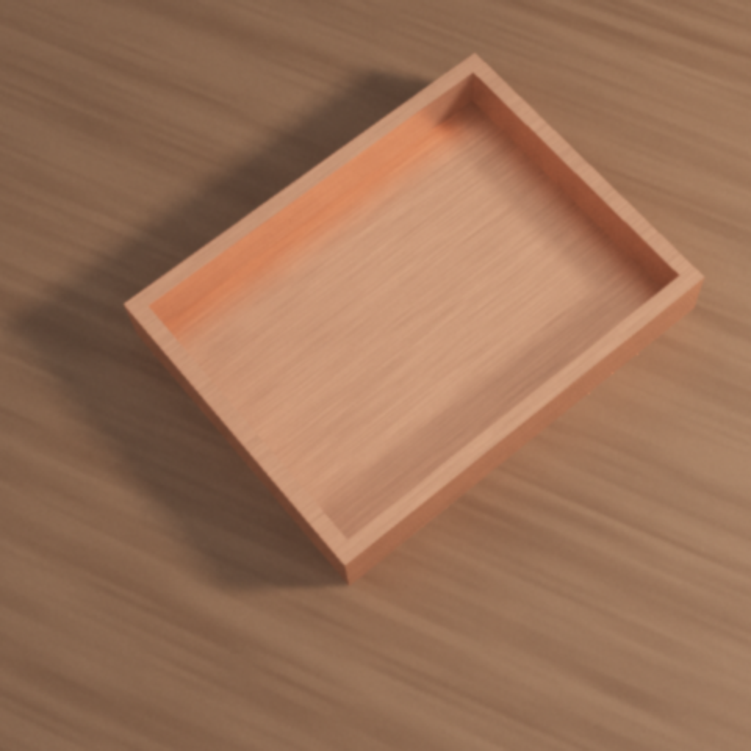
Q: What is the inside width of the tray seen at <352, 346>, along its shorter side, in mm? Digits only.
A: 104
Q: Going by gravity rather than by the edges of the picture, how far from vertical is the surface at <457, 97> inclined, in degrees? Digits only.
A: 0
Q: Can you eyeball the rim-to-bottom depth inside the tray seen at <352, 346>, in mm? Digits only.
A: 18
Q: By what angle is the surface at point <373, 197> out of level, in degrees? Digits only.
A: 0
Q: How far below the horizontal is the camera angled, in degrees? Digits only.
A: 67
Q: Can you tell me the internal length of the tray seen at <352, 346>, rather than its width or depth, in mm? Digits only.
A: 140
